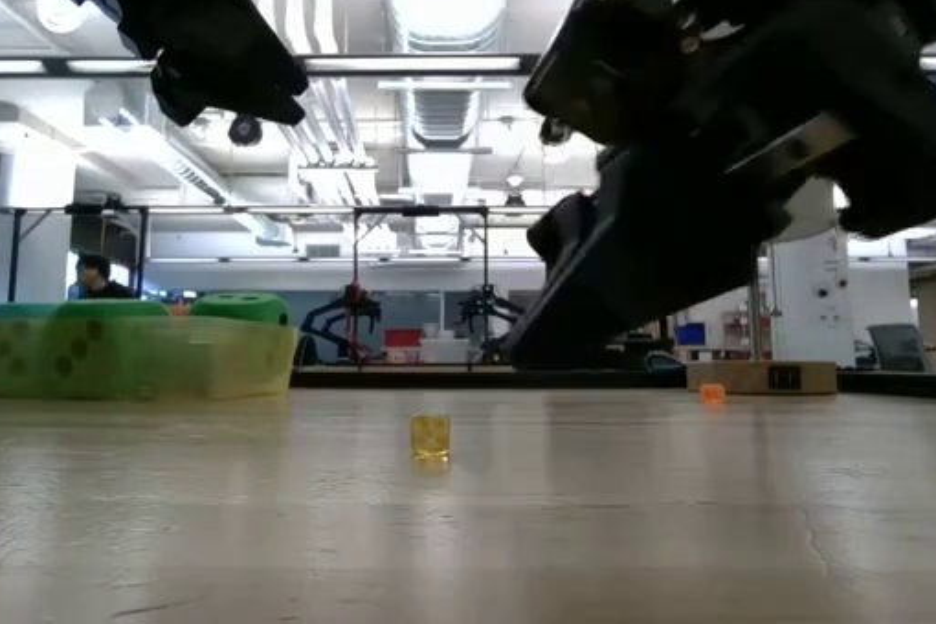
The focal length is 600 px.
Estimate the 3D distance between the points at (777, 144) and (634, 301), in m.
0.063
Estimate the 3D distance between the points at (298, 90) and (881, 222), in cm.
26.1
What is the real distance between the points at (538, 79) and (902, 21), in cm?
14.0
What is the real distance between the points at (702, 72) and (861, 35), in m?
0.073
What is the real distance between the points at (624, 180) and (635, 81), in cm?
4.3
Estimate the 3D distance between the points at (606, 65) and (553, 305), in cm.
8.9
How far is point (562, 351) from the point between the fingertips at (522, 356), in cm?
1.5
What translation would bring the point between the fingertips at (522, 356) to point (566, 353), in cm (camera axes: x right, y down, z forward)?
1.4, -0.2, -0.7
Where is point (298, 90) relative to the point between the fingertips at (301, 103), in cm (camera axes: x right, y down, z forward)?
0.2, 0.0, -2.1
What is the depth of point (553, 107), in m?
0.251
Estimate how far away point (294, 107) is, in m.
0.354
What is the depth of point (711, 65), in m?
0.217
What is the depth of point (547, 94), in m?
0.245
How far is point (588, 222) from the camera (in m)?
0.234
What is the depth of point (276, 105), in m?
0.352
